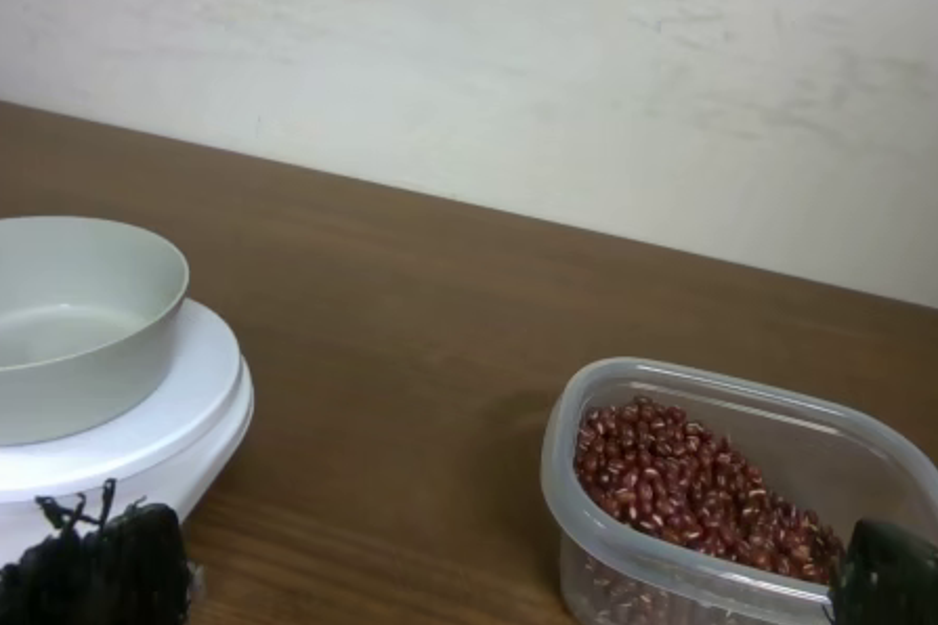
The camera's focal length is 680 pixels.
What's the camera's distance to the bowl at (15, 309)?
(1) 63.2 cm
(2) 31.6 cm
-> (2)
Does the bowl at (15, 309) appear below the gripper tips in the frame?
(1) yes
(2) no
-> (2)
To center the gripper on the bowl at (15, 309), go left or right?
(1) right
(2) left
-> (2)
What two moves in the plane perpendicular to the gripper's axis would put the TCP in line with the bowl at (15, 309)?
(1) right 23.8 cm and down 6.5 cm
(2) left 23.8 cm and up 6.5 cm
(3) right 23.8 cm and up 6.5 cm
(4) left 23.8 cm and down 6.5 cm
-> (4)
